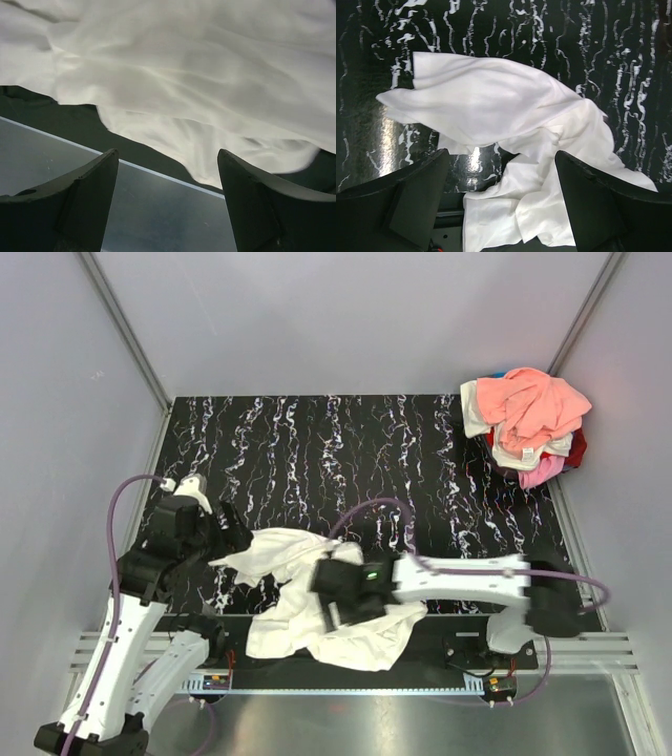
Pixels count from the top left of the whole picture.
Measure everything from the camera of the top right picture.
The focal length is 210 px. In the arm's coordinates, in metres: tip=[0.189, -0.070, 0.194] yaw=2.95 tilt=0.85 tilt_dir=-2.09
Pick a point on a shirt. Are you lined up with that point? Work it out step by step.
Shirt: pixel (509, 120)
Where the gripper would land if lowered vertically: (466, 134)
Gap right in the image: about 0.061 m
Gap up in the image: about 0.019 m
Image right, in the arm's axes = (cos(yaw), sin(yaw)) = (cos(2.95), sin(2.95)) = (-0.982, 0.190)
Image up, in the arm's axes = (-sin(yaw), cos(yaw)) = (-0.190, -0.982)
Move = gap right * image right + gap up * image up = 0.061 * (-0.982, 0.190) + 0.019 * (-0.190, -0.982) = (-0.064, -0.007) m
Goal = tip + move = (0.189, -0.070) + (-0.064, -0.007) = (0.125, -0.077) m
Length of the move = sqrt((-0.064)^2 + (-0.007)^2) = 0.064 m
Lined up (within 0.02 m)? 0.064 >= 0.02, so no
